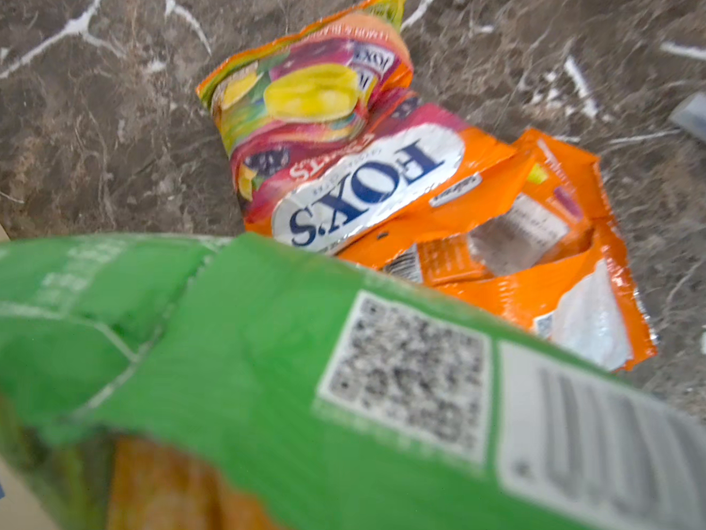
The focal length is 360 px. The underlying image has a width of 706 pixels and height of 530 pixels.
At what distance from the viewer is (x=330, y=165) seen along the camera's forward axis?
174mm

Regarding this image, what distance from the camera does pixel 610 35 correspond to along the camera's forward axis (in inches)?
10.30

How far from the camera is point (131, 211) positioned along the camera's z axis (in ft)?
0.69

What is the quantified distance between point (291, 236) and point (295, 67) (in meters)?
0.09

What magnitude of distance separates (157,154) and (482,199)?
19.4cm

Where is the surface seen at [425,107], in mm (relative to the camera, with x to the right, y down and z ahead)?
(34, -73, 193)

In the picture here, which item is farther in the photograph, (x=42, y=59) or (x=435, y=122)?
(x=42, y=59)

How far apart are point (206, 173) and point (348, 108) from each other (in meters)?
0.10

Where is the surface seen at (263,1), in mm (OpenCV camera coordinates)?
(-63, -168, 245)

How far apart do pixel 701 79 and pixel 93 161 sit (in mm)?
379

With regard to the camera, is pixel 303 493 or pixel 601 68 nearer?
pixel 303 493

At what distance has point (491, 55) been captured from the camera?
25.2cm

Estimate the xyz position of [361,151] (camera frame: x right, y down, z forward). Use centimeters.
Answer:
(0.2, -5.0, 17.7)

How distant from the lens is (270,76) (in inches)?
7.66

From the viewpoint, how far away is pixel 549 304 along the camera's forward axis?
0.16 meters

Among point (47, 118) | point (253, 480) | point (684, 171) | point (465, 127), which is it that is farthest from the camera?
point (684, 171)

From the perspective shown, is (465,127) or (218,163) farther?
(218,163)

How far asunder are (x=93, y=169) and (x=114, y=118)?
1.41 inches

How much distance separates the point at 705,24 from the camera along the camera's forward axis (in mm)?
268

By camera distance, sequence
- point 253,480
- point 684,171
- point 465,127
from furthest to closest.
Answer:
point 684,171, point 465,127, point 253,480

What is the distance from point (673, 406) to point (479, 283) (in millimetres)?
149

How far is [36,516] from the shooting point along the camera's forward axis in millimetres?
103

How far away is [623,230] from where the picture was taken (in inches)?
9.45
